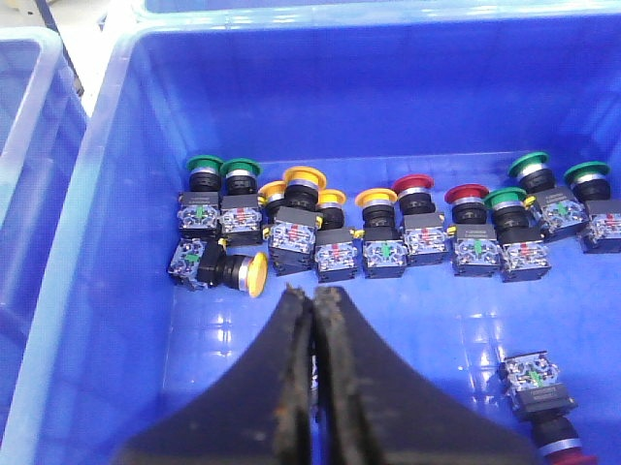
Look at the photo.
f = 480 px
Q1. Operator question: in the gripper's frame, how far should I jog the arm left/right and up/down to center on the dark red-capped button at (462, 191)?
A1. right: 14 centimetres, down: 6 centimetres

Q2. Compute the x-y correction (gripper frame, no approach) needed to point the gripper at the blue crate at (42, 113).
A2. left: 17 centimetres, up: 2 centimetres

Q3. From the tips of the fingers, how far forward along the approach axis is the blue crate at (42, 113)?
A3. roughly 22 centimetres

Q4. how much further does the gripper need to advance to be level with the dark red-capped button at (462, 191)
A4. roughly 30 centimetres

